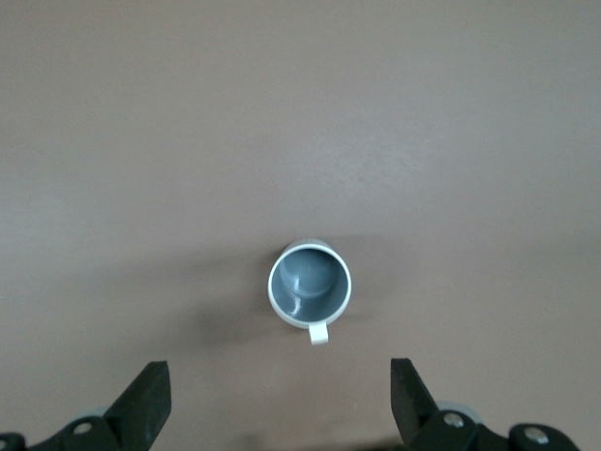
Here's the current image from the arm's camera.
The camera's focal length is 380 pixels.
So which is further, pixel <399, 446> or pixel <336, 136>? Answer: pixel <336, 136>
Any idea how far pixel <480, 188> is from pixel <34, 224> (centimetres)? Leave out the unit. Answer: 55.3
Distance between pixel <568, 45> and pixel <112, 262> please
Measure in centimetres. Leave out the unit. Answer: 61.1
For this image, is pixel <568, 45> less than 65 cm away from the camera? Answer: yep
Can you tell how far pixel <34, 224> is from the camera (centimetres)? Leave out the unit. Answer: 46.5
Pixel <480, 188> is how far from the camera (centimetres)? Leave out the unit. Answer: 45.4
